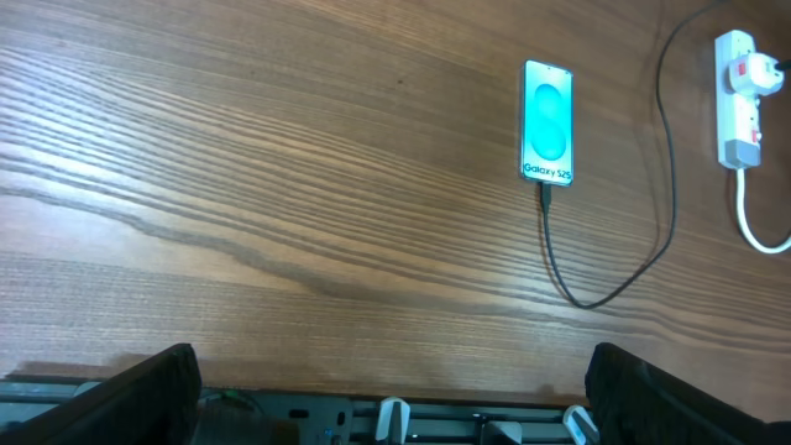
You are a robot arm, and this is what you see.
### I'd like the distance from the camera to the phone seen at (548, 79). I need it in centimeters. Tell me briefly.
Somewhere near 47.2 centimetres.

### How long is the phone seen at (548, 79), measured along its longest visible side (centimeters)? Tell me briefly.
close to 14.3 centimetres

